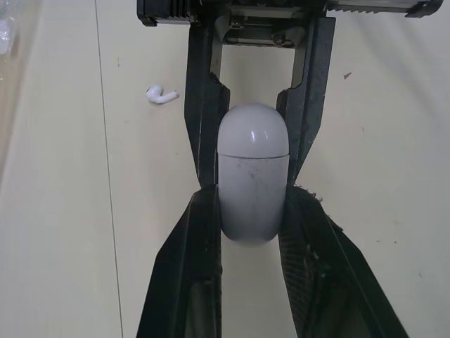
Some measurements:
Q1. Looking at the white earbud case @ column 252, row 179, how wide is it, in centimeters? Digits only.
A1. 2.0

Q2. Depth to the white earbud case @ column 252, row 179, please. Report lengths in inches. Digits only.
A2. 3.0

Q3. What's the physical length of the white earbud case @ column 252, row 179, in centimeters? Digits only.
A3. 4.1

